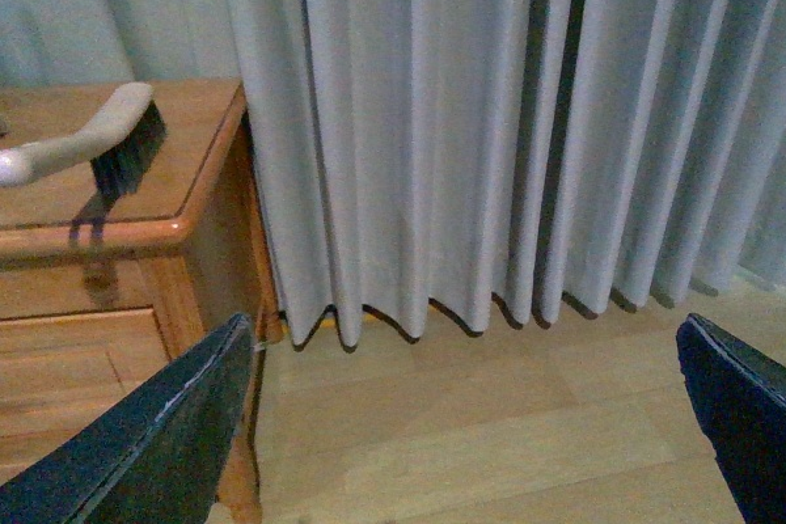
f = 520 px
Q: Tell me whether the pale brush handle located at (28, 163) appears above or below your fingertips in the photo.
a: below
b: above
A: b
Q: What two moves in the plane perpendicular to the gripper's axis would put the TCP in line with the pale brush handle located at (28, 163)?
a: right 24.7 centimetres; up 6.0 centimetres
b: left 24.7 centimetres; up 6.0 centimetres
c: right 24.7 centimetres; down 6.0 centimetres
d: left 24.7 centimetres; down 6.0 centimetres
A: d
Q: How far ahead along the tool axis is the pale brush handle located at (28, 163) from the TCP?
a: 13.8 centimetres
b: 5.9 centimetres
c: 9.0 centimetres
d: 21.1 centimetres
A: d
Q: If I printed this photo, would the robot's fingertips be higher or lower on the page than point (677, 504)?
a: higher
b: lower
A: a
